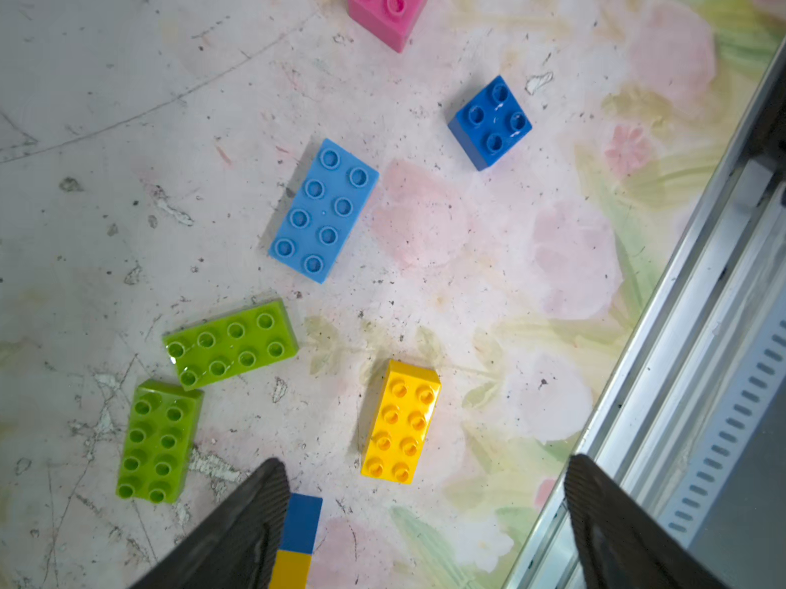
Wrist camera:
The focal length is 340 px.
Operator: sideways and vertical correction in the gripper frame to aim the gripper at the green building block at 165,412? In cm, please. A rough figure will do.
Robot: 14 cm left, then 5 cm down
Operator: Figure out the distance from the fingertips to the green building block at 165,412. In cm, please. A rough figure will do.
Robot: about 17 cm
